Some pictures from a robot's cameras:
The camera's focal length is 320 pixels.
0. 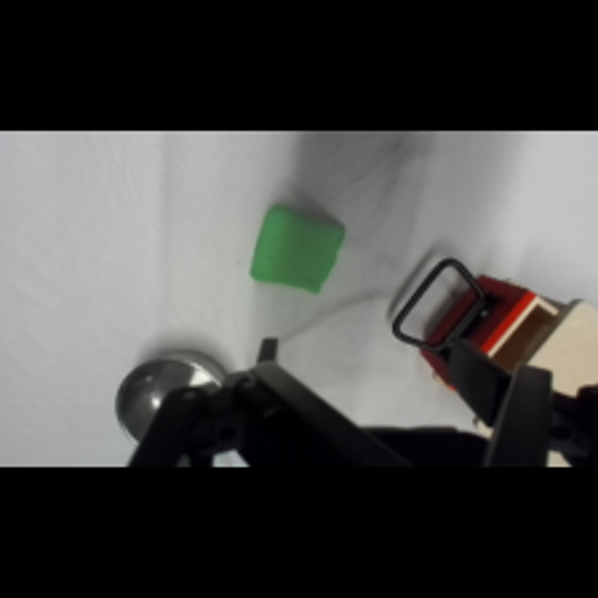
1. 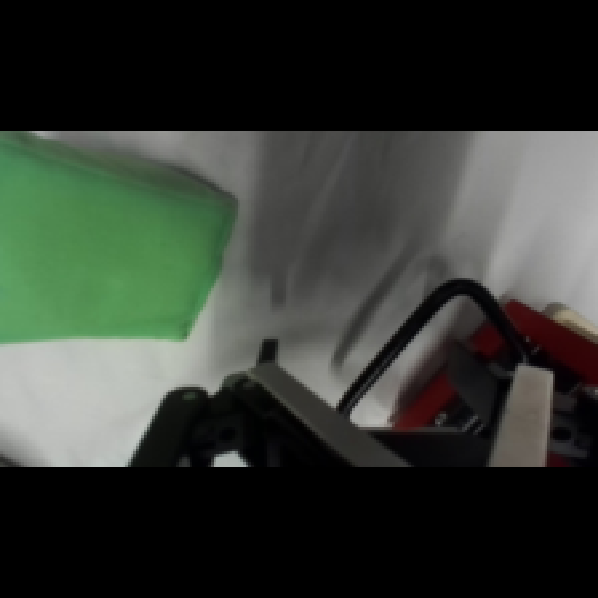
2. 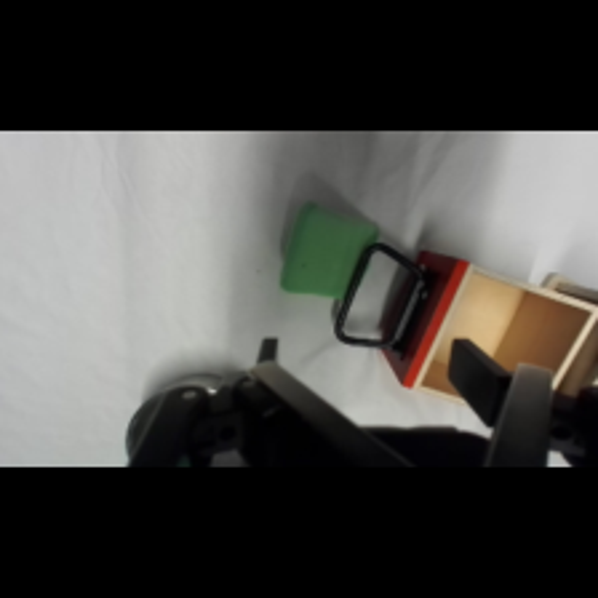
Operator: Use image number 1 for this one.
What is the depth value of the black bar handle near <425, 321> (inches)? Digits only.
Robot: 6.4
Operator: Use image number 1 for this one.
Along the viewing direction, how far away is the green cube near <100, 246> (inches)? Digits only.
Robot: 5.1
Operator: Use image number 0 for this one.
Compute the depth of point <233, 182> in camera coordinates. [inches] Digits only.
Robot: 14.3
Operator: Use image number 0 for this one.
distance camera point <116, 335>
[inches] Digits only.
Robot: 16.1
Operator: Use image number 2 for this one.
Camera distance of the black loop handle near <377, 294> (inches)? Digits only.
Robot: 13.8
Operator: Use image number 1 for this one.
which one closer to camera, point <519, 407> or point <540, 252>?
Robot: point <519, 407>
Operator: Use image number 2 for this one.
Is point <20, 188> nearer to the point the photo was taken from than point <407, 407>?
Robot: yep
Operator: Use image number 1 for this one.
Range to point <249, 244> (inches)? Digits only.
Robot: 7.0
